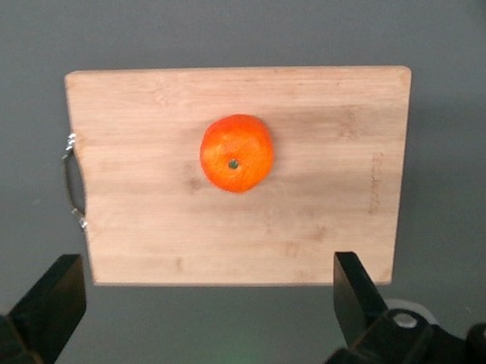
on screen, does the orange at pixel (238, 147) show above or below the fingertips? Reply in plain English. The orange at pixel (238, 147) appears above the fingertips in the picture.
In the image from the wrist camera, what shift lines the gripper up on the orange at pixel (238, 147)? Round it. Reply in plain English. The planar move that aligns the end effector with the orange at pixel (238, 147) is 1 centimeter right and 2 centimeters up.
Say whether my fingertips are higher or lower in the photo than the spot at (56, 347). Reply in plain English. In the photo, the fingertips appear higher than the spot at (56, 347).
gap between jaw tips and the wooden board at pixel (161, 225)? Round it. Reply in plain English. The distance from the fingertips to the wooden board at pixel (161, 225) is 31 centimeters.
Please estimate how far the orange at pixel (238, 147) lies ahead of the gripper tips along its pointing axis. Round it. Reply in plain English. The remaining forward travel before the fingers are even with the orange at pixel (238, 147) is 21 centimeters.
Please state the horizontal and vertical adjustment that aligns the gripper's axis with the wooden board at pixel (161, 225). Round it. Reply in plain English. The alignment correction needed for the wooden board at pixel (161, 225) in the gripper frame is 7 centimeters left and 8 centimeters down.
